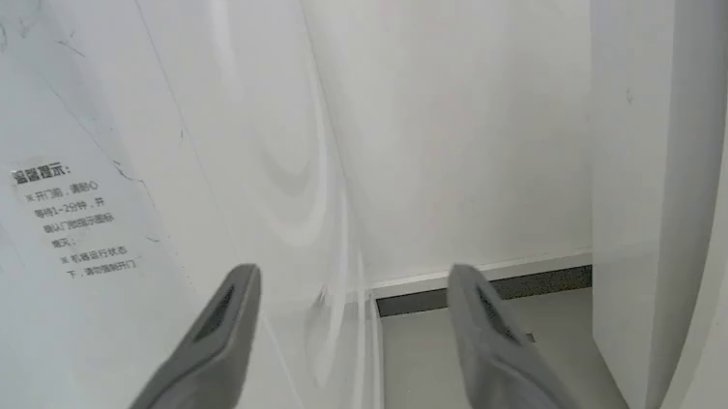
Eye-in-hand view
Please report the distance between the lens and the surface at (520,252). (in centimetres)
74.7 centimetres
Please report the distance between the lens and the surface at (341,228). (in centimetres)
56.8 centimetres
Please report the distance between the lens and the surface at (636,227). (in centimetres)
45.0 centimetres
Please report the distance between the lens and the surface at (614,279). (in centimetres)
53.1 centimetres
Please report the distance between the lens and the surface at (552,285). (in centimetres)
77.3 centimetres
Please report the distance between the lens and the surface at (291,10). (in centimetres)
52.5 centimetres
